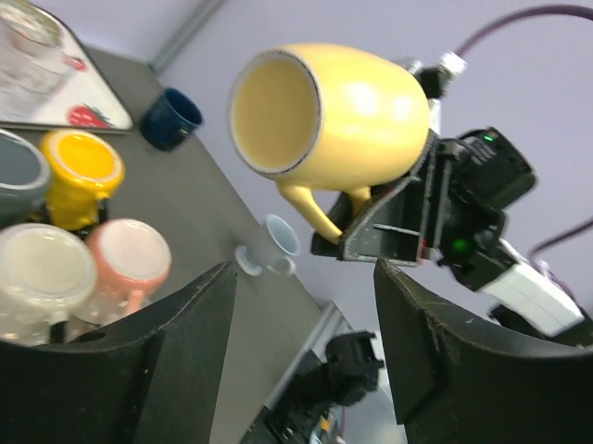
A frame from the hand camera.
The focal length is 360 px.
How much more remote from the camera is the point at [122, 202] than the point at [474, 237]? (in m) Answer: around 0.183 m
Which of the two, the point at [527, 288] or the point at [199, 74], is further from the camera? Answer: the point at [199, 74]
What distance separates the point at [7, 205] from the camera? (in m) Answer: around 0.309 m
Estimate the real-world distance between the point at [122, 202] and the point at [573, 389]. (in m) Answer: around 0.566 m
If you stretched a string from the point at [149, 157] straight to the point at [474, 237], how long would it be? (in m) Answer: around 0.543 m
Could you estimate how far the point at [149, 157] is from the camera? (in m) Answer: around 0.641 m
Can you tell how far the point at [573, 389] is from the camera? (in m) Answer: around 0.043 m
